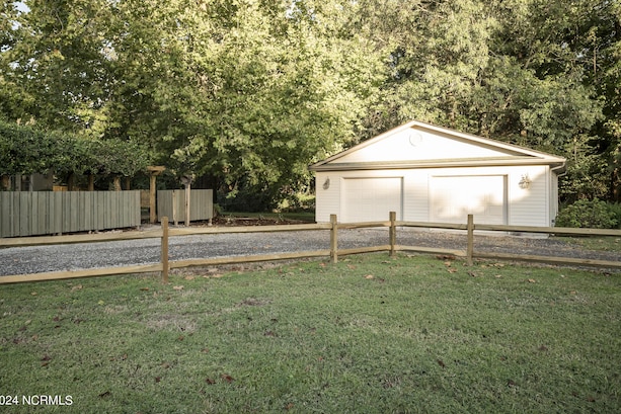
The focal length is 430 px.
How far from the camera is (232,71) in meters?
17.9

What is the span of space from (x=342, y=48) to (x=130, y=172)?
45.5 ft

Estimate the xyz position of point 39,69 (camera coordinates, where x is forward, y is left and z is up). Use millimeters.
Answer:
(19436, 12262, 6221)

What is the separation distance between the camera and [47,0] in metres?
19.8

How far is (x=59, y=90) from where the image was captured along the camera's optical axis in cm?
1938

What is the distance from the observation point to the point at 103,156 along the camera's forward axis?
620 inches

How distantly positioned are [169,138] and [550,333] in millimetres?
16495

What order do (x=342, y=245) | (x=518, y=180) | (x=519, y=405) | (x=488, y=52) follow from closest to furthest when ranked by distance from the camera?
1. (x=519, y=405)
2. (x=342, y=245)
3. (x=518, y=180)
4. (x=488, y=52)

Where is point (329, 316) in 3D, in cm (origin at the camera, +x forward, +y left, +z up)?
(528, -23, -133)

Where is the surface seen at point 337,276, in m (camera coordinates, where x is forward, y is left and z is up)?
(7.71, -0.48, -1.24)

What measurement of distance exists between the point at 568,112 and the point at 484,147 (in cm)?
1028

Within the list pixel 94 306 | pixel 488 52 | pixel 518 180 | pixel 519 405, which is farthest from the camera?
pixel 488 52

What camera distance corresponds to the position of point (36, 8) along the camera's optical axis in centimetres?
1901

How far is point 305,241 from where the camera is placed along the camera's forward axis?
44.6 feet

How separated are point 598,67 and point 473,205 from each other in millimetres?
17336

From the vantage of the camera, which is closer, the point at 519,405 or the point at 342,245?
the point at 519,405

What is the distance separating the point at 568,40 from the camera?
93.5ft

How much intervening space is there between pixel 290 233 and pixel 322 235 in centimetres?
132

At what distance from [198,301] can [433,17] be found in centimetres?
2527

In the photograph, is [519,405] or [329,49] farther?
[329,49]

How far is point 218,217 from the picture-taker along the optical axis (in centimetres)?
2224

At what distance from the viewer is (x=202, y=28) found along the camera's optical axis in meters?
18.2

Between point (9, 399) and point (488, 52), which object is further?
point (488, 52)
